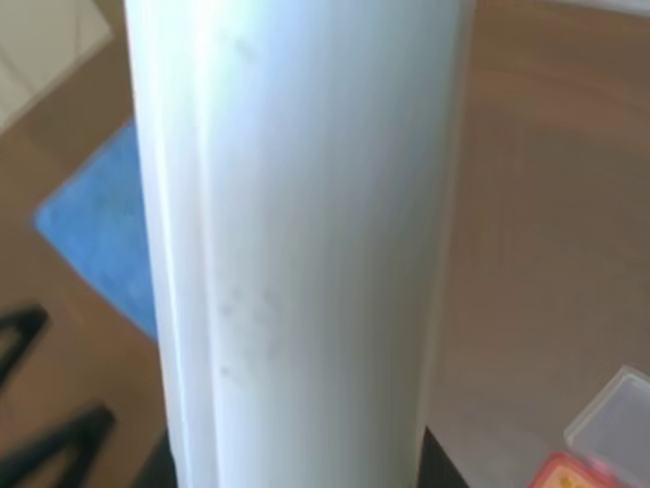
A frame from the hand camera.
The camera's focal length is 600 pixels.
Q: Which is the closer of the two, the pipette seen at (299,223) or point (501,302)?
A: The pipette seen at (299,223)
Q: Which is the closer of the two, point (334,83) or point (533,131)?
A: Point (334,83)
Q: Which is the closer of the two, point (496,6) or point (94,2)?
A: Point (496,6)
